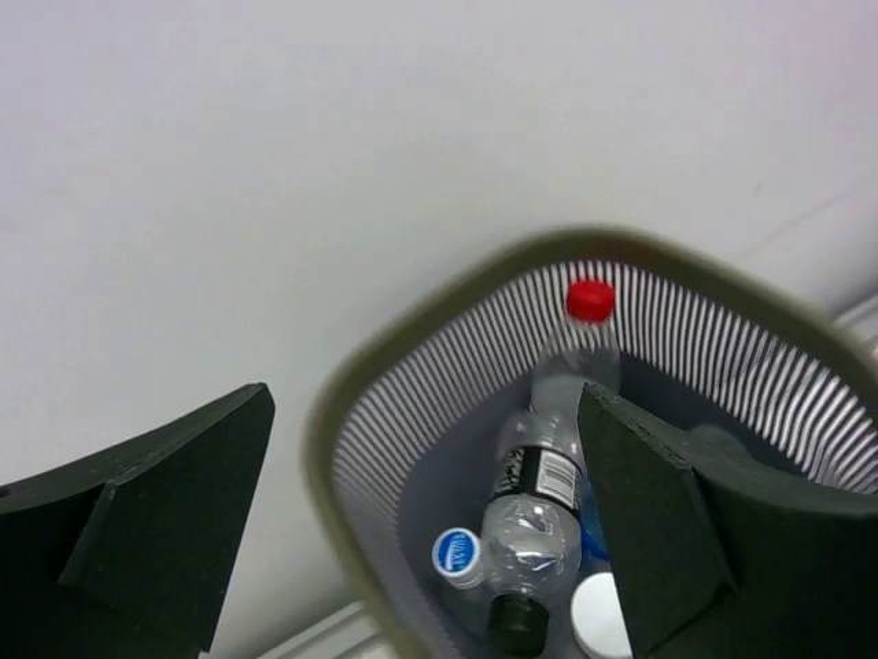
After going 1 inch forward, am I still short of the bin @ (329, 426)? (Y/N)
Y
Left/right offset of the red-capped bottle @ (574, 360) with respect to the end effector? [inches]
4.2 inches right
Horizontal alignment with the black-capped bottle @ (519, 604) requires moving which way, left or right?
Right
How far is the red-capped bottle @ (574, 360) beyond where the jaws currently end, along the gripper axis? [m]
0.162 metres
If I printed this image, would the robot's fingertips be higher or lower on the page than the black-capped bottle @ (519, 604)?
Higher
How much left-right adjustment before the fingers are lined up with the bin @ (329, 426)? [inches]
2.3 inches left
